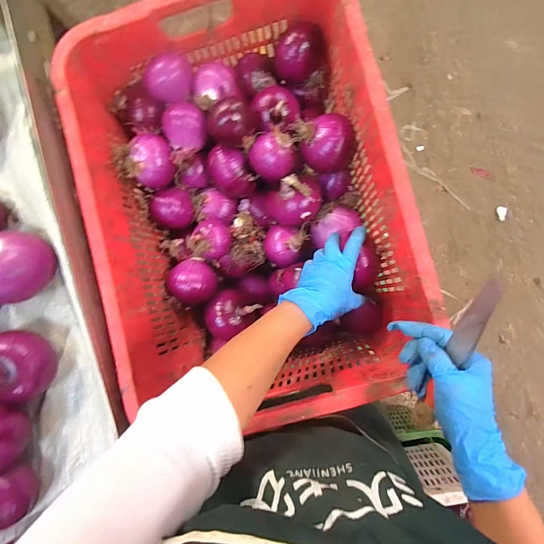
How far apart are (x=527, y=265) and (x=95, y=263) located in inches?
54.31

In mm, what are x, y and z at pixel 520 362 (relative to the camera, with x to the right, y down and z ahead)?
(907, 328, 1166)

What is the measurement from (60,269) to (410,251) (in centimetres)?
46.2

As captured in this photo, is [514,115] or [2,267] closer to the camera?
[2,267]

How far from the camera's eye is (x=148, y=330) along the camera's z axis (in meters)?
0.508

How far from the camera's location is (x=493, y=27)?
48.54 inches

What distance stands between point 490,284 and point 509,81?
1.400 meters

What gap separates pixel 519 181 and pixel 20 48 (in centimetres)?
145.3

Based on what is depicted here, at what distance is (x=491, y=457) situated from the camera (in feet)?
0.951

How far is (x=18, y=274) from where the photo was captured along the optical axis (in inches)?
16.65

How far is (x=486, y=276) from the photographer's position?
1.171 m

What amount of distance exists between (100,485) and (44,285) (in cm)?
32.2

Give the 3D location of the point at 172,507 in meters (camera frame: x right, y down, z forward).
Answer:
(-0.064, 0.153, 0.217)

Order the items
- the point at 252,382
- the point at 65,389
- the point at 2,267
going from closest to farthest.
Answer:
1. the point at 252,382
2. the point at 2,267
3. the point at 65,389

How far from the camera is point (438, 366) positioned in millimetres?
311

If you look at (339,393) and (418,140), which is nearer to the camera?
(339,393)

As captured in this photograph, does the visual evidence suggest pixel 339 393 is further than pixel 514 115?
No

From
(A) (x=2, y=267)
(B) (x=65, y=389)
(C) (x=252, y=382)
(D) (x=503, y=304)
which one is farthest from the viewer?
(D) (x=503, y=304)

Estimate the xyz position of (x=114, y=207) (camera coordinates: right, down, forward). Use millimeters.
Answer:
(-233, -95, 504)

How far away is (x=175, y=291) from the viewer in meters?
0.566

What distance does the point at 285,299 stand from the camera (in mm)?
419

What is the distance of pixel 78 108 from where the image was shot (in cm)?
48.7

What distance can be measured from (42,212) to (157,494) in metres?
0.404
